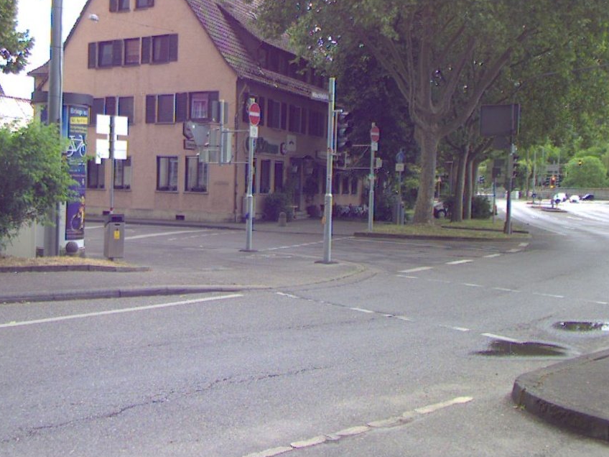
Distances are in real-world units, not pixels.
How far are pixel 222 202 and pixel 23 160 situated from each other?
2144 centimetres

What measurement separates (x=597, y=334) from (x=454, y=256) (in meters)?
9.42

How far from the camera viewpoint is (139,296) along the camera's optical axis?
965 cm

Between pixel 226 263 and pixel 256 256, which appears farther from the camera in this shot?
pixel 256 256

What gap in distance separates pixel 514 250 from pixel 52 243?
1329 centimetres

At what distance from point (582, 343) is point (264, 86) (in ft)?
93.3

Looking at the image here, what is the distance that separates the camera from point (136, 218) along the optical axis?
99.3 feet

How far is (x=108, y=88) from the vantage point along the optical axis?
114 ft

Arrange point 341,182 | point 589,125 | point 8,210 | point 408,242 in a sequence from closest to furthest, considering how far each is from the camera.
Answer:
point 8,210
point 408,242
point 341,182
point 589,125

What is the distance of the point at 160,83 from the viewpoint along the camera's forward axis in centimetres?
3348

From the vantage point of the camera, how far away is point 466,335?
27.5ft

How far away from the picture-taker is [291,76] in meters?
39.8

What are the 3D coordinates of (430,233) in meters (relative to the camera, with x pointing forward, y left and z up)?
(27.21, -4.42, -0.13)

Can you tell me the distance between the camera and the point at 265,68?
1433 inches

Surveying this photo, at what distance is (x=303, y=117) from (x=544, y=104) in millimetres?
14928

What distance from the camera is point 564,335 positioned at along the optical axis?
8.86 m

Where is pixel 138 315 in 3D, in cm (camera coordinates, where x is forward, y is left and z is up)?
(849, 202, -103)

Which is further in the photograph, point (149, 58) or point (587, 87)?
point (587, 87)

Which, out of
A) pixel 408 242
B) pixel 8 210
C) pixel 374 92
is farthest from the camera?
pixel 374 92

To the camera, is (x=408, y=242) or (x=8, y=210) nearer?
(x=8, y=210)

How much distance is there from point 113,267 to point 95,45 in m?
26.5

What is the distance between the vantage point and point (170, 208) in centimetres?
3349

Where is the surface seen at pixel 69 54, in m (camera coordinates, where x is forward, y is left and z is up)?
(35.45, 12.29, 8.79)
